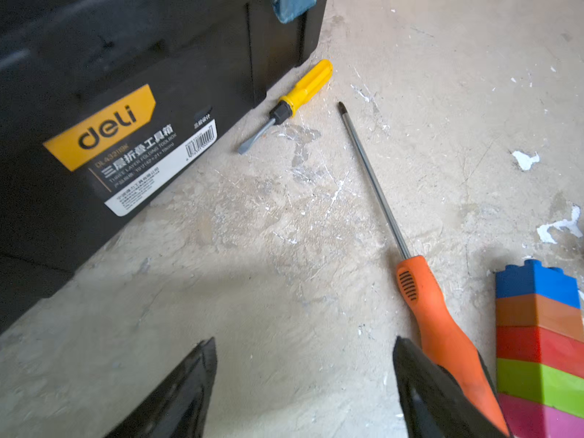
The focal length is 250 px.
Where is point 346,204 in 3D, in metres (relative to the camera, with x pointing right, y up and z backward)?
(0.045, 0.011, -0.196)

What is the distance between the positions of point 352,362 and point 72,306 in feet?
0.58

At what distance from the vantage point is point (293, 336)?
159 millimetres

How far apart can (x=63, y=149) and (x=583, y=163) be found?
414 millimetres

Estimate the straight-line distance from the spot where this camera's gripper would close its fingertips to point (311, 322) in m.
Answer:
0.07

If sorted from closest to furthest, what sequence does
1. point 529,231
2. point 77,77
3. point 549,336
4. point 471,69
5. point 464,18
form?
point 77,77 < point 549,336 < point 529,231 < point 471,69 < point 464,18

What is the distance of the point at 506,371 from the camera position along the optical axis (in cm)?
15.1

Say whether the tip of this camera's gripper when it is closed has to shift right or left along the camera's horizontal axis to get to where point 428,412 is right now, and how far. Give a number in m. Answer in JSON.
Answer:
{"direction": "right", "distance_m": 0.036}

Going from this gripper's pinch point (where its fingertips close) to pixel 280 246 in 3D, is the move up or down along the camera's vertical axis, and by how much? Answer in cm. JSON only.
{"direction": "up", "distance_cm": 3.0}

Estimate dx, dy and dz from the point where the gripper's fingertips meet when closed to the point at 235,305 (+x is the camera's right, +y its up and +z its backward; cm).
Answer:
(-4.3, -0.4, -6.8)

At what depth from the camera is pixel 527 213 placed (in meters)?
0.20

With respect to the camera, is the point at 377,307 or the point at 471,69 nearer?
the point at 377,307

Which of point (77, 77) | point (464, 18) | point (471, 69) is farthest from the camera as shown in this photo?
point (464, 18)

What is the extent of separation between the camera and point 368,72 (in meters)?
0.25

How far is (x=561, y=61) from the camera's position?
290 mm

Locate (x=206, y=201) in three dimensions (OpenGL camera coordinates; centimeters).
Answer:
(-6.4, 1.3, -18.9)

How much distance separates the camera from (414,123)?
0.761ft

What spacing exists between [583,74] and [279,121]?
0.40 metres

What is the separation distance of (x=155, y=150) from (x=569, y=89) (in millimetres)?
446

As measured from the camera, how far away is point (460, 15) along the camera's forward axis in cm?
30.7

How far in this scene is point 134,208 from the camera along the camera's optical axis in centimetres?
16.8

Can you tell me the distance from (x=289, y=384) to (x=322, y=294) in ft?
0.18

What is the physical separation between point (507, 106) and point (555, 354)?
239mm

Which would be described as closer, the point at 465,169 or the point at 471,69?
the point at 465,169

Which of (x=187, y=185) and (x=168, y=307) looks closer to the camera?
(x=168, y=307)

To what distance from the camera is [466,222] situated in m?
0.20

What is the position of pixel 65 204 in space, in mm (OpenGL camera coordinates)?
(-109, 7, -126)
